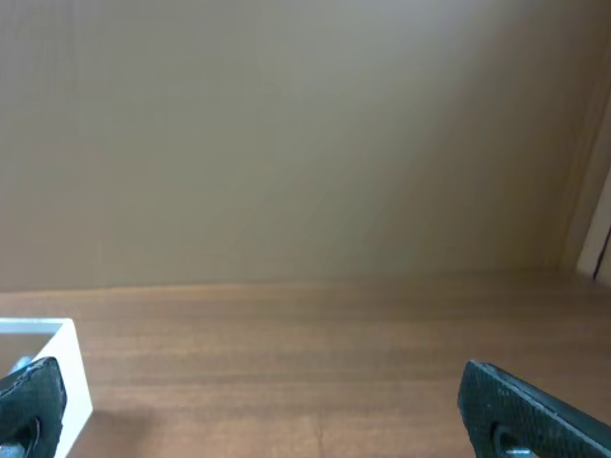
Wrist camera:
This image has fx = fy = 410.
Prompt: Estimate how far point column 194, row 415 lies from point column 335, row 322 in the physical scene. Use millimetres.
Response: 219 millimetres

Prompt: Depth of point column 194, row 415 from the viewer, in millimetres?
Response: 382 millimetres

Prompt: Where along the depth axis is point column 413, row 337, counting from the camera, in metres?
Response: 0.512 metres

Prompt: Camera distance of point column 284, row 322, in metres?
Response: 0.536 metres

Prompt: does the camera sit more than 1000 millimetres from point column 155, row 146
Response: No

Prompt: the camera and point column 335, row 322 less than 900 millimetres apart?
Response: Yes

